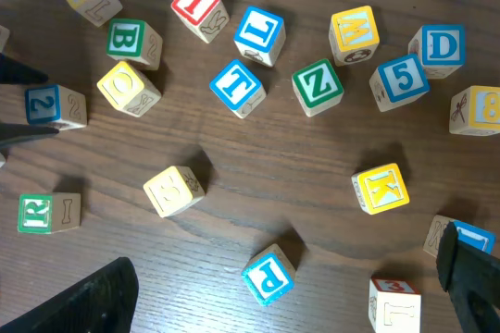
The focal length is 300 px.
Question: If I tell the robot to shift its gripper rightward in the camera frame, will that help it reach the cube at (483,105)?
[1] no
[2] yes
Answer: [2]

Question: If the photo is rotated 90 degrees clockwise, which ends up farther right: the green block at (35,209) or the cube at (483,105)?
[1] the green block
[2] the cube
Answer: [2]

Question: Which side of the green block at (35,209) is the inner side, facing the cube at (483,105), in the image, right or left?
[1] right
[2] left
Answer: [1]

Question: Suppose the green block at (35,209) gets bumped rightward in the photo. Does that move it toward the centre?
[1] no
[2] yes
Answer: [2]

